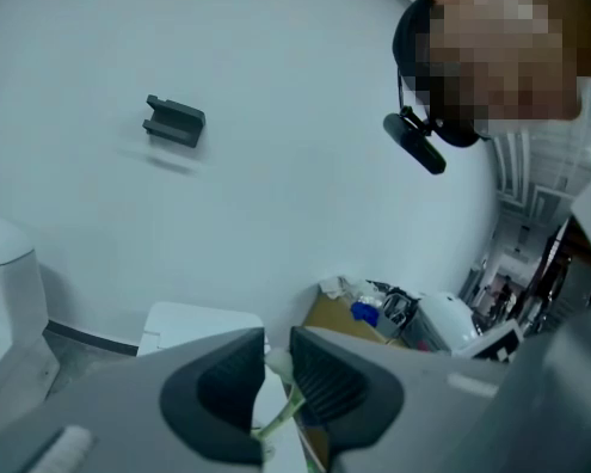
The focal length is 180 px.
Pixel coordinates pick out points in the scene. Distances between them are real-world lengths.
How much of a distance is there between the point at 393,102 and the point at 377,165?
336 mm

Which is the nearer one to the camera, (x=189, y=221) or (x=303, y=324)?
(x=189, y=221)

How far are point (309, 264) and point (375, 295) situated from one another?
36.8 cm

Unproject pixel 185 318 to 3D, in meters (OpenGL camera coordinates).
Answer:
(-0.351, -0.269, -0.488)

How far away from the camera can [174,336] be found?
40.9 centimetres

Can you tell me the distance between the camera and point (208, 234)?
1.949 ft

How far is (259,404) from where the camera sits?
345 mm

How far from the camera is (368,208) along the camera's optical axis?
0.845 metres

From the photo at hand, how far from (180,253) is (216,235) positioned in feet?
0.495

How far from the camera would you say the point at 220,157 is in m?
0.530

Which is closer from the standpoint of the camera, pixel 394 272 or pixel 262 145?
pixel 262 145

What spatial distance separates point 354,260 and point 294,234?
0.387 m

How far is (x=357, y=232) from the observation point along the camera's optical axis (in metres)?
0.865

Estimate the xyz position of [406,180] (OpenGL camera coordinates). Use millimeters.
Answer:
(607, 299, -896)

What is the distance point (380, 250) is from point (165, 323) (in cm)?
104.7

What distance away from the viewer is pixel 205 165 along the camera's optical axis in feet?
1.710

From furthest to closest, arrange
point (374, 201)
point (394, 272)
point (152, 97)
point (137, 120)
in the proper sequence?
point (394, 272) > point (374, 201) > point (137, 120) > point (152, 97)

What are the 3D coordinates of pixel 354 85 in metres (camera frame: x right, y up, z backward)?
(0.258, 0.624, -0.615)

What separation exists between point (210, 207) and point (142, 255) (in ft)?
1.035

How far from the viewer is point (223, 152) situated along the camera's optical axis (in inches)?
20.86

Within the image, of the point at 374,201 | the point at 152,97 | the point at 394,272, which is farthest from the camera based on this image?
the point at 394,272

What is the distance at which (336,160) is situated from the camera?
69.8cm

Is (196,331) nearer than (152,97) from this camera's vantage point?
No
